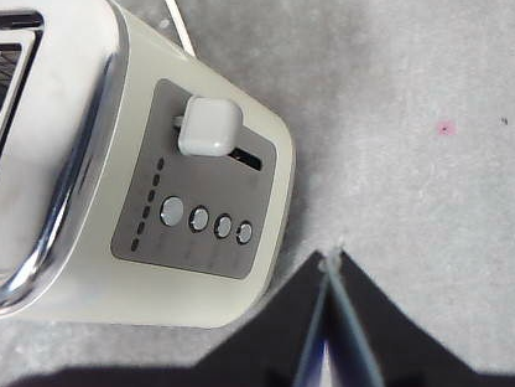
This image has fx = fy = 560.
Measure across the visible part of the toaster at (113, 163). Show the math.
Actual size ≈ 14.8 cm
Opposite edges: (113, 1), (113, 321)
Size in the image = 321 − 1 = 320 px
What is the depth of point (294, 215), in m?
0.38
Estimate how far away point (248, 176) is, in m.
0.32
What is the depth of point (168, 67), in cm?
26.4
